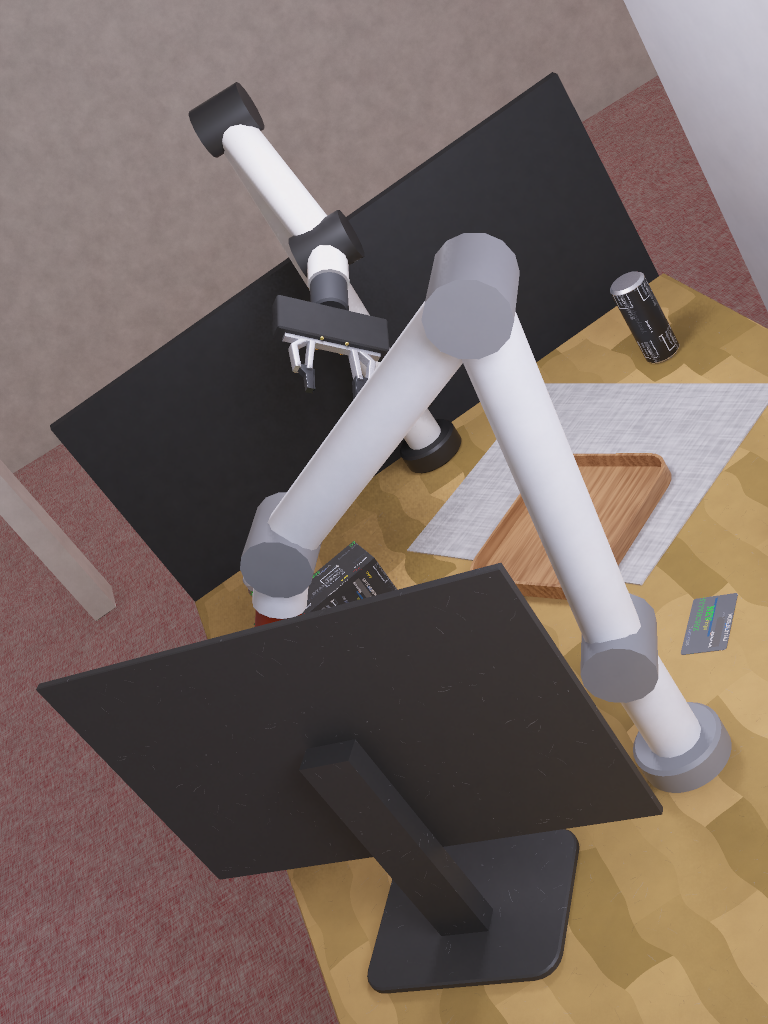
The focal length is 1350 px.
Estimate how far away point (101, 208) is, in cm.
482.6
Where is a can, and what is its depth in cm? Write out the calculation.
Pixel: (644, 317)
Edge pixels: (622, 275), (666, 360)
Size in the image = √((666 − 622)² + (360 − 275)²) = 96 px
Physical size ≈ 14.1 cm
Depth = focal length × physical size / size in the image = 1350 × 14.1 / 96 = 198.3 cm
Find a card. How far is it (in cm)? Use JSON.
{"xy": [709, 624], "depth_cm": 151.2}
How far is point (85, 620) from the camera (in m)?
4.01
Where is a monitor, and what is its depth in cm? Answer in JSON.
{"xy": [382, 765], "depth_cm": 124.4}
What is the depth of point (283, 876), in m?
2.71
